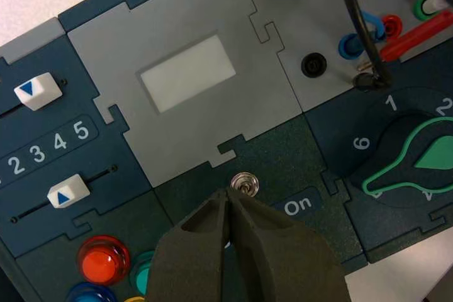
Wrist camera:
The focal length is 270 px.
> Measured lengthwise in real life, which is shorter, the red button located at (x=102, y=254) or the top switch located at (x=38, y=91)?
top switch
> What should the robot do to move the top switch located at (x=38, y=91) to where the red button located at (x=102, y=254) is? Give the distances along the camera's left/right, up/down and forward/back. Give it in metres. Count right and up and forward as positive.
0.024, -0.092, 0.023
